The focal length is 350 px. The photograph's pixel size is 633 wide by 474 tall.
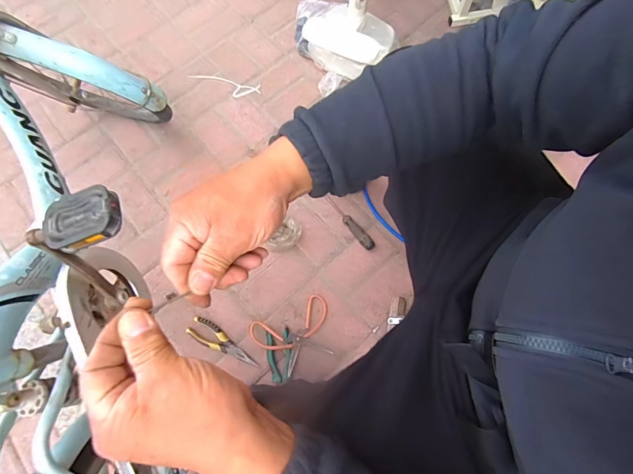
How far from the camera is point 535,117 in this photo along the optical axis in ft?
0.901

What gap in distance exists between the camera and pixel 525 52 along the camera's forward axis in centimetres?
26.4

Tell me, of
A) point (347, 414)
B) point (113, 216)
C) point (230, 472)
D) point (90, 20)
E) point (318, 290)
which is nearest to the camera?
point (230, 472)

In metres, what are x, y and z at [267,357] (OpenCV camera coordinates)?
(-0.117, 0.287, 0.827)

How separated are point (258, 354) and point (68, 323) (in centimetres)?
44.6

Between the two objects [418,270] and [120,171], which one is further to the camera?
[120,171]

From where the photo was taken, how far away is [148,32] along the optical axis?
1144mm

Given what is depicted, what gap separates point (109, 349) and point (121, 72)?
26.12 inches

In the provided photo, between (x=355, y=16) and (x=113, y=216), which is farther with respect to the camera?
(x=355, y=16)

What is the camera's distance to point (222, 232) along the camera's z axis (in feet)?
0.877

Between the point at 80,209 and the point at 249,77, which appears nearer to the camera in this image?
the point at 80,209

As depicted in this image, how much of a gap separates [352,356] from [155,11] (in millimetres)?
1258

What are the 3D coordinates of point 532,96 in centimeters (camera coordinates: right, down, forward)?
(16.6, -10.8, 26.7)

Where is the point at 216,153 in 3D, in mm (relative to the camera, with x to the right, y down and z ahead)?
(-291, -241, 1009)

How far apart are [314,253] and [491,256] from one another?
54.1 cm

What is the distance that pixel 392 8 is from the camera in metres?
1.082

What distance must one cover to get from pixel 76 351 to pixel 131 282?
184 millimetres

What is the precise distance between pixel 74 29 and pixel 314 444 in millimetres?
1383

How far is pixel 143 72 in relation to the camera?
42.98 inches

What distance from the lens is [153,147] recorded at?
1022 mm

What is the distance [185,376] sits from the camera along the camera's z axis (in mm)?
221

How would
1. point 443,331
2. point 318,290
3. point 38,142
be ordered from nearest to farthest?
point 443,331 → point 38,142 → point 318,290

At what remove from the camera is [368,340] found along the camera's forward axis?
2.761ft
